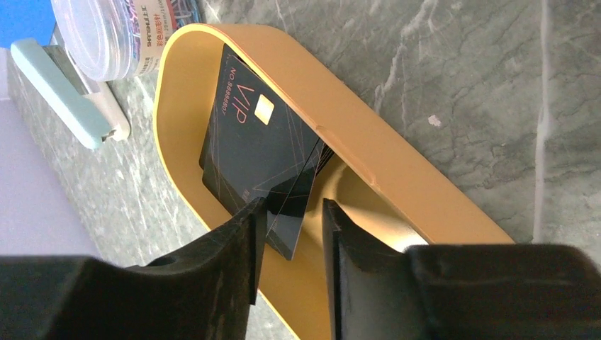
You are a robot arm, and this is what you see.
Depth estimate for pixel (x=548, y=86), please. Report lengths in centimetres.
The range from the camera to pixel (x=548, y=86) is 9.5 cm.

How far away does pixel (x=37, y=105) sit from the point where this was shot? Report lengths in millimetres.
The distance from the camera to pixel (x=37, y=105) is 470 mm.

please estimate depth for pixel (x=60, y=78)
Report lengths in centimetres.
Measured from the camera, pixel (x=60, y=78) is 26.3 cm away.

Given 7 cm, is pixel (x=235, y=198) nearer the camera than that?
No

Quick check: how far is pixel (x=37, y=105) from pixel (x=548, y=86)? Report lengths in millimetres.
In the real scene, pixel (x=37, y=105) and pixel (x=548, y=86) are separated by 623 mm, point to point.

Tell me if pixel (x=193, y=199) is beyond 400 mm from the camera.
No

